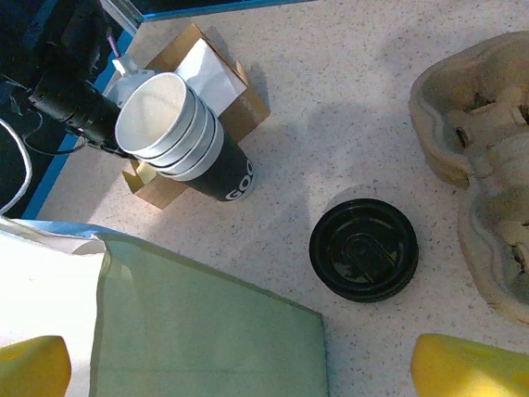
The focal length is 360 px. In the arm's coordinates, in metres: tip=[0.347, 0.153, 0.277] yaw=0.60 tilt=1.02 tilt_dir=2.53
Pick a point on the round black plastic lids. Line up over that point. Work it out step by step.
Round black plastic lids: pixel (364, 250)
Going straight down, the gripper lands at: (398, 384)
Gap right in the picture ≈ -0.005 m
Gap up in the picture ≈ 0.110 m
Picture right, in the arm's axes = (cos(yaw), sin(yaw)) = (cos(0.60), sin(0.60)) = (0.825, 0.565)
Picture up, in the arm's axes = (-sin(yaw), cos(yaw)) = (-0.565, 0.825)
Move = gap right · picture right + gap up · picture up = -0.005 · (0.825, 0.565) + 0.110 · (-0.565, 0.825) = (-0.066, 0.088) m
Target = tip + move = (0.347, 0.153) + (-0.066, 0.088) = (0.281, 0.241) m
Distance to move = √((-0.066)² + 0.088²) = 0.110 m
Lined up before moving (within 0.02 m)? 0.110 ≥ 0.02, so no
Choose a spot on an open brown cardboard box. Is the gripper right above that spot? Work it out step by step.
Open brown cardboard box: pixel (251, 102)
Going straight down, the gripper lands at: (398, 384)
Gap right in the picture ≈ -0.108 m
Gap up in the picture ≈ 0.329 m
Picture right, in the arm's axes = (cos(yaw), sin(yaw)) = (cos(0.60), sin(0.60)) = (0.825, 0.565)
Picture up, in the arm's axes = (-sin(yaw), cos(yaw)) = (-0.565, 0.825)
Move = gap right · picture right + gap up · picture up = -0.108 · (0.825, 0.565) + 0.329 · (-0.565, 0.825) = (-0.275, 0.210) m
Target = tip + move = (0.347, 0.153) + (-0.275, 0.210) = (0.072, 0.363) m
Distance to move = √((-0.275)² + 0.210²) = 0.346 m
Lined up (within 0.02 m)? 0.346 ≥ 0.02, so no
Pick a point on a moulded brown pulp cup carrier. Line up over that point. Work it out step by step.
Moulded brown pulp cup carrier: pixel (483, 160)
Going straight down, the gripper lands at: (398, 384)
Gap right in the picture ≈ 0.095 m
Gap up in the picture ≈ 0.141 m
Picture right, in the arm's axes = (cos(yaw), sin(yaw)) = (cos(0.60), sin(0.60)) = (0.825, 0.565)
Picture up, in the arm's axes = (-sin(yaw), cos(yaw)) = (-0.565, 0.825)
Move = gap right · picture right + gap up · picture up = 0.095 · (0.825, 0.565) + 0.141 · (-0.565, 0.825) = (-0.001, 0.170) m
Target = tip + move = (0.347, 0.153) + (-0.001, 0.170) = (0.346, 0.323) m
Distance to move = √((-0.001)² + 0.170²) = 0.170 m
Lined up before moving (within 0.02 m)? 0.170 ≥ 0.02, so no
